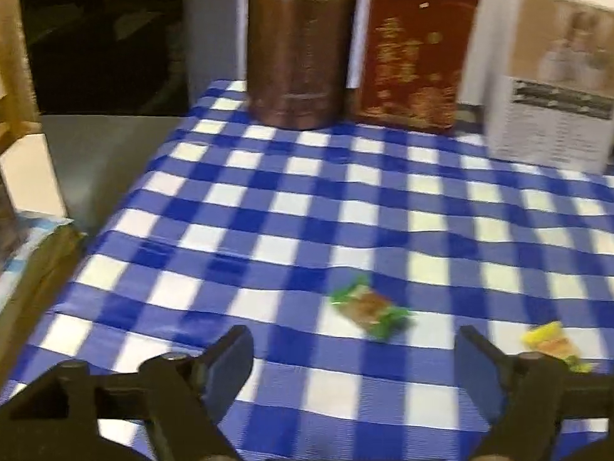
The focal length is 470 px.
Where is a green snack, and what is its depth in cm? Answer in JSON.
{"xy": [368, 308], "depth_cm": 27.6}
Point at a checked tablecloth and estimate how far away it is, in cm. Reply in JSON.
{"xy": [430, 212], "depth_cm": 38.1}
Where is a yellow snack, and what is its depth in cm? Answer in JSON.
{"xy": [554, 339], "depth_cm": 27.2}
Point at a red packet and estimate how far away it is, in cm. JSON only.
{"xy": [415, 53], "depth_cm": 44.0}
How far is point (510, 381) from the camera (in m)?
0.095
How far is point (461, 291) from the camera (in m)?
0.312
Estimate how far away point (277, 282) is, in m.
0.301
